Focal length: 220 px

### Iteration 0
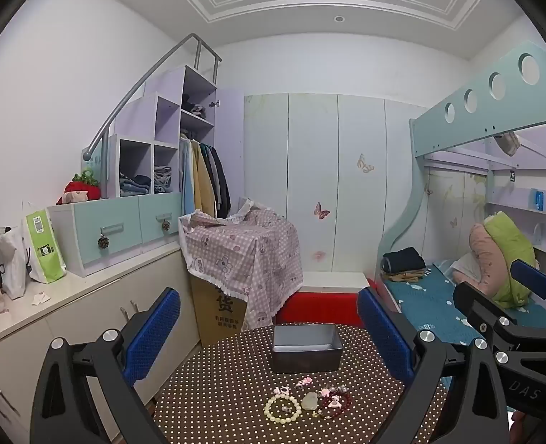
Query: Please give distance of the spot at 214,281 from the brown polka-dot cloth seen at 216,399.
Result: About 84.0 centimetres.
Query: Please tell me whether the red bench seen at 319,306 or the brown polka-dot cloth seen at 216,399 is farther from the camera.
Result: The red bench is further away.
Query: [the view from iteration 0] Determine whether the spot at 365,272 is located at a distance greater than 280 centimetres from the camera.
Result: Nope

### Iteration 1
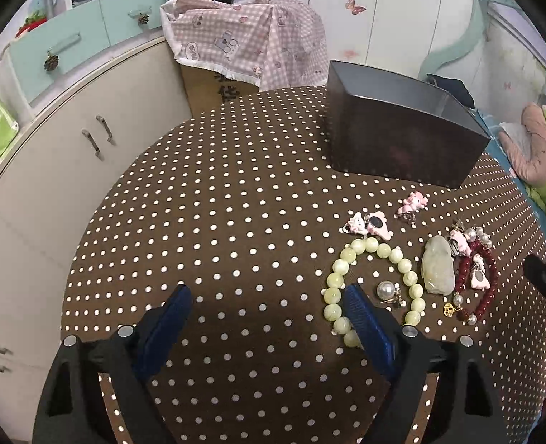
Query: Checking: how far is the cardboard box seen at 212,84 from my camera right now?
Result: Roughly 79.3 centimetres from the viewpoint.
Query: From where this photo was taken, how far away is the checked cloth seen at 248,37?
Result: Depth: 54.9 centimetres.
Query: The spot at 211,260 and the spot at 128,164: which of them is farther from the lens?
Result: My answer is the spot at 128,164.

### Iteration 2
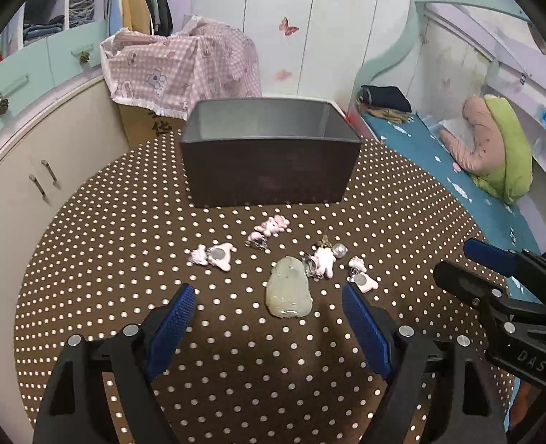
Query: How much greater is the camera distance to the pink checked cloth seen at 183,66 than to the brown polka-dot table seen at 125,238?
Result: Around 41.8 centimetres, I think.
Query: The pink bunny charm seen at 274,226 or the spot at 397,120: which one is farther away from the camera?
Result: The spot at 397,120.
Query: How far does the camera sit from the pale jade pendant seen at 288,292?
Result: Around 14.0 centimetres.

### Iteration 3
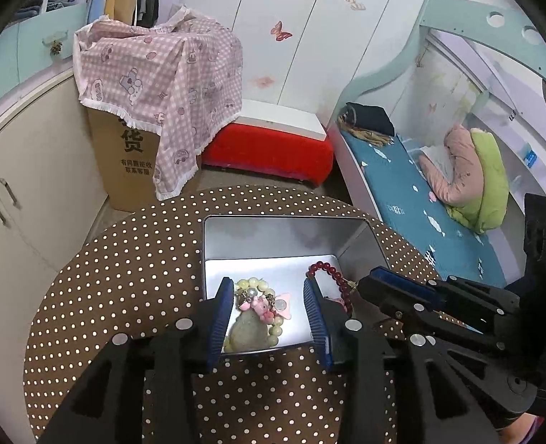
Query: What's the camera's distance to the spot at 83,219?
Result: 73.6 centimetres, roughly.
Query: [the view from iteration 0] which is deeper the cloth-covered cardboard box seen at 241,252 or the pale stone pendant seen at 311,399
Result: The cloth-covered cardboard box is more distant.
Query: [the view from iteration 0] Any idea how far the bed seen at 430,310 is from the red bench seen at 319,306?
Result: ~77.2 centimetres
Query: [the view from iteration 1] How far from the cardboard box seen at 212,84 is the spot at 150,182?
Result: Best guess: 84.5 centimetres.
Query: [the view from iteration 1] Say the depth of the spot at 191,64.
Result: It's 66.9 centimetres away.
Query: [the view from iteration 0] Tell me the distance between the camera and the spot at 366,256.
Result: About 171.0 centimetres.
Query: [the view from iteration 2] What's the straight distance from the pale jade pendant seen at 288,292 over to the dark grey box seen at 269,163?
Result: The distance is about 9.5 centimetres.
